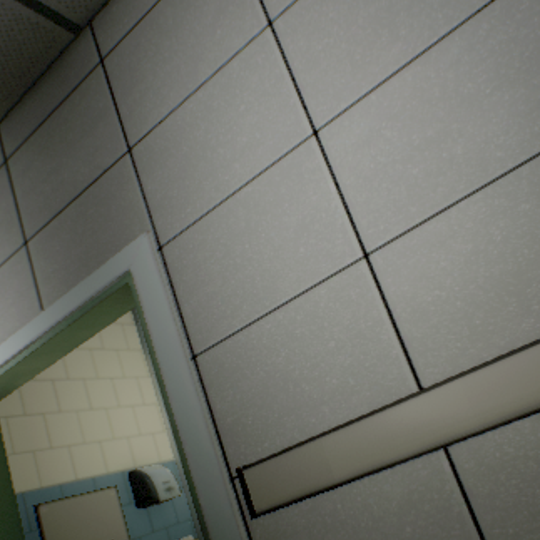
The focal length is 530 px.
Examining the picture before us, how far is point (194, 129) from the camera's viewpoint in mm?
2275

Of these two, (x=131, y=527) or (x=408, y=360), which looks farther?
(x=131, y=527)

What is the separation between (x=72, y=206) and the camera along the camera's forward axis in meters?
2.69

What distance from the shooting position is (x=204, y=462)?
197cm

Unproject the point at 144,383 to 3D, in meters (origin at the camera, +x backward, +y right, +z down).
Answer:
(-4.63, -1.05, 1.00)

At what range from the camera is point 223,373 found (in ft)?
6.62

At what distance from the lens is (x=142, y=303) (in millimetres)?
2277

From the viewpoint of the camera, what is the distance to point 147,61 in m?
2.50

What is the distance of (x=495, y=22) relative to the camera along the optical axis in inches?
62.9

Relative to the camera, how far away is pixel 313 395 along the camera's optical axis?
1.77 metres

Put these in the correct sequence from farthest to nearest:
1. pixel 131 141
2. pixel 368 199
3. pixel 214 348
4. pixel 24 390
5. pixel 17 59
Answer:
pixel 24 390 → pixel 17 59 → pixel 131 141 → pixel 214 348 → pixel 368 199

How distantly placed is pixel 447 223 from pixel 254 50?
3.41ft

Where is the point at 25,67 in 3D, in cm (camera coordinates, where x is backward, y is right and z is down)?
(-287, -114, -93)

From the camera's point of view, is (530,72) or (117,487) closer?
(530,72)

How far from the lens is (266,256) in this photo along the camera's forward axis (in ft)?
6.47

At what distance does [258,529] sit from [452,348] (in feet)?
3.14

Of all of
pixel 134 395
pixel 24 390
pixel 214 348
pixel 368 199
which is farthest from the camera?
pixel 134 395

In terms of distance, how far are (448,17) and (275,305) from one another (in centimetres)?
106

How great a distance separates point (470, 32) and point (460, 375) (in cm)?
102

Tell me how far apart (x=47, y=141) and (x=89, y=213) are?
515mm

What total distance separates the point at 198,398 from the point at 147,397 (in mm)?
2725

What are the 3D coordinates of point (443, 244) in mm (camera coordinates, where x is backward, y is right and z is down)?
(-1583, 528, -69)

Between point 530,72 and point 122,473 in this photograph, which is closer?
point 530,72
